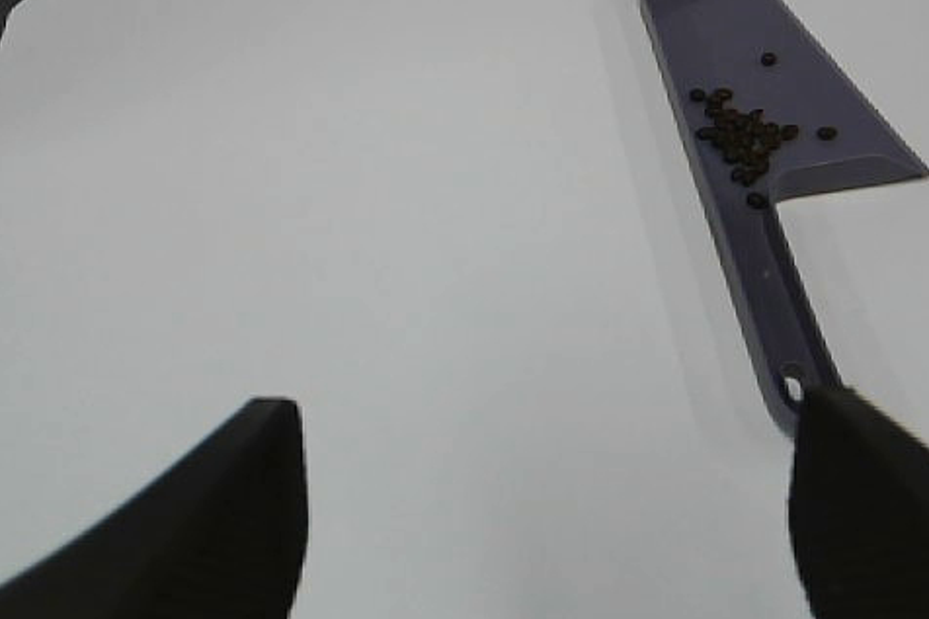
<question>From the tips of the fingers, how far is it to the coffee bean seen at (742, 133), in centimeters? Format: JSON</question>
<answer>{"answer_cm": 40.5}</answer>
